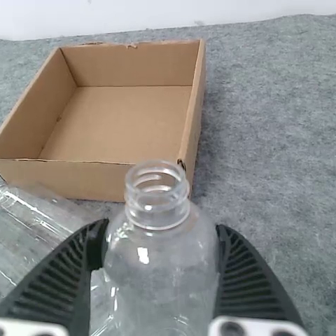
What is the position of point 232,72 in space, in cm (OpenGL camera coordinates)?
(7.1, 10.5, -35.6)

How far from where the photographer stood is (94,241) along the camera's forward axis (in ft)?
0.36

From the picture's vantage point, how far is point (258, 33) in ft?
1.32

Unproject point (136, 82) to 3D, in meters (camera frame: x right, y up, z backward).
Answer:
(-0.037, 0.099, -0.365)

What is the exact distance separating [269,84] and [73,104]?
8.52 inches

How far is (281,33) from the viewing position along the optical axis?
39.5cm

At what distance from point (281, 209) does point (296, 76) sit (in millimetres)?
160

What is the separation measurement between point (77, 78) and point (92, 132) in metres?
0.09

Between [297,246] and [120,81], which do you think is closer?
[297,246]

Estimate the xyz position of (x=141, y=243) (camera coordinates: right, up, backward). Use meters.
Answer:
(-0.009, -0.025, -0.105)

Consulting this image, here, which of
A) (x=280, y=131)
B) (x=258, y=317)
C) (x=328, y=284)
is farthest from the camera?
(x=280, y=131)

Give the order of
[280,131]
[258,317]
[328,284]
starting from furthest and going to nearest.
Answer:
[280,131] > [328,284] > [258,317]

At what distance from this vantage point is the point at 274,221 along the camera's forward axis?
24.2cm

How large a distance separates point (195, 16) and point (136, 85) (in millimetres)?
161

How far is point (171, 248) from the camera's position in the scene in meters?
0.10

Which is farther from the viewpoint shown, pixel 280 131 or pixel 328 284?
pixel 280 131

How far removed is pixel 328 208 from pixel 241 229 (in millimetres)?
65

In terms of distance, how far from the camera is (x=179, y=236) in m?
0.10

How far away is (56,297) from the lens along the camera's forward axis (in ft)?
0.28

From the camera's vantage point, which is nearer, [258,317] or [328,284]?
[258,317]

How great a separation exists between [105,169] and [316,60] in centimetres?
26.1

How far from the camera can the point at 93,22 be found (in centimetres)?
47.2

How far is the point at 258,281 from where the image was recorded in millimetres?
93
